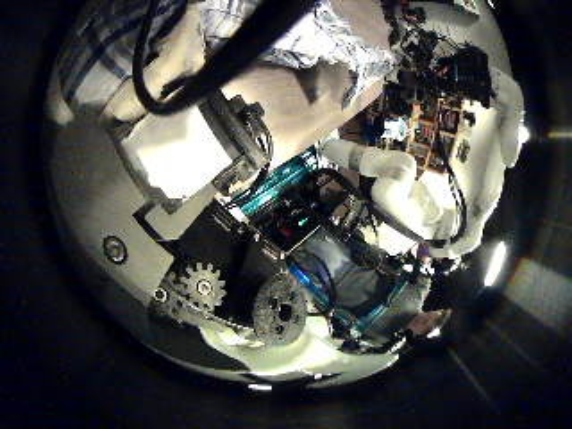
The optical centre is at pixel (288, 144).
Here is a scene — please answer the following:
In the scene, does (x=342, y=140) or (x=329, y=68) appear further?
(x=342, y=140)

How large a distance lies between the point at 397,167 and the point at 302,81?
1.034ft

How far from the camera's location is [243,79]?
0.679ft

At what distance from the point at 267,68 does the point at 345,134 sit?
1.846 meters

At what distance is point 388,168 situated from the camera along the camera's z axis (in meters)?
0.302

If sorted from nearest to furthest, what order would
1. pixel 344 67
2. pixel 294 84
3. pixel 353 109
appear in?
pixel 294 84
pixel 344 67
pixel 353 109

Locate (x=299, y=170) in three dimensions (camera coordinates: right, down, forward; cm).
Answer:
(3.9, 9.1, 47.0)

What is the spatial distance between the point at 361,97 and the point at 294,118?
32.4 cm

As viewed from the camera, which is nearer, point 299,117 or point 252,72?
point 252,72

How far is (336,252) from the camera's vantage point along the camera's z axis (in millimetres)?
542

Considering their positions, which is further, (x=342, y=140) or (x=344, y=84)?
(x=342, y=140)

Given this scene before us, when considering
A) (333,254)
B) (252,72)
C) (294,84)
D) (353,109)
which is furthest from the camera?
(333,254)

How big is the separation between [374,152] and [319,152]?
0.645 feet

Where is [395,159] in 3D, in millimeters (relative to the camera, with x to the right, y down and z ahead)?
(288, 41, 300)

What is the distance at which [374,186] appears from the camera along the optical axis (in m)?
0.284

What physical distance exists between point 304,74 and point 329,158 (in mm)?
305

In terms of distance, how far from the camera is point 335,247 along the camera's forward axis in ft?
1.890

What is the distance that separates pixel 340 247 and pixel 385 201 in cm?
52.8

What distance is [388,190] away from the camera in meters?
0.249

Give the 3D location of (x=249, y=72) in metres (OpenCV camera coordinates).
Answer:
(-0.066, -0.123, 0.209)

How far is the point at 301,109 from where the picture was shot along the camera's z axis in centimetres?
29.5

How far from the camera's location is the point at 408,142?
5.484ft

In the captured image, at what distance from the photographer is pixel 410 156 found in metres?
0.290
